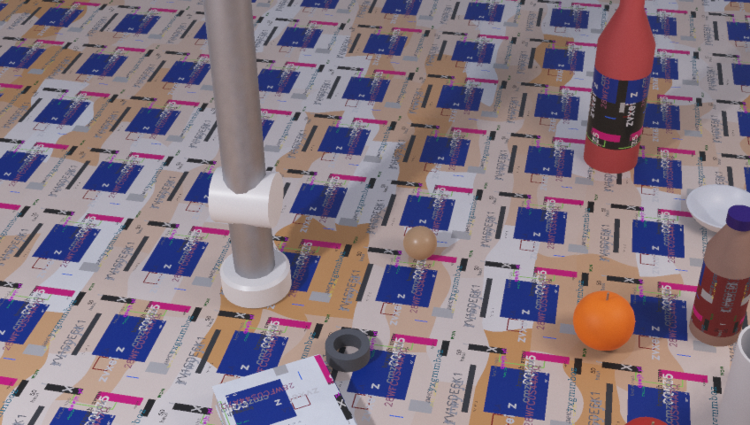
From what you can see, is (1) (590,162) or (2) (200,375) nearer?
(2) (200,375)

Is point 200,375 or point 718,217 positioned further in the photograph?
point 718,217

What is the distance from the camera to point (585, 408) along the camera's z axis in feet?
3.675

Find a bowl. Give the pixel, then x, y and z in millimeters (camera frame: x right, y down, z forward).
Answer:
(715, 204), at (456, -11, 1394)

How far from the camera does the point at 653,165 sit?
1.481 metres

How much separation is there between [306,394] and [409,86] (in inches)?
27.64

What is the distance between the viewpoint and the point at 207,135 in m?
1.567

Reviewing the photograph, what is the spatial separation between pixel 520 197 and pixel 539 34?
1.576 feet

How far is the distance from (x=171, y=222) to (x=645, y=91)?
66.1 centimetres

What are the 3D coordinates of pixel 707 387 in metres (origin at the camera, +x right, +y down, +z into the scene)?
(0.364, 0.192, 1.141)

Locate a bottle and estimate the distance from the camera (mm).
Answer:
(723, 282), 1136 mm

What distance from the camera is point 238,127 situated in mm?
1123

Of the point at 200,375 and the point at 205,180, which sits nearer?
the point at 200,375

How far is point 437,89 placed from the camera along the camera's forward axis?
1.659 m

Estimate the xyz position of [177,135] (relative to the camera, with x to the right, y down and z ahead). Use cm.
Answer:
(-29.8, -11.5, 156.6)

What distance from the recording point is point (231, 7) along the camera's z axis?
3.430ft

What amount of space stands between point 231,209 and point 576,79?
0.728 m

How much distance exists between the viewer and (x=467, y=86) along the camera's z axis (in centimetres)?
166.5

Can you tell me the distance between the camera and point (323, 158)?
1.510 m
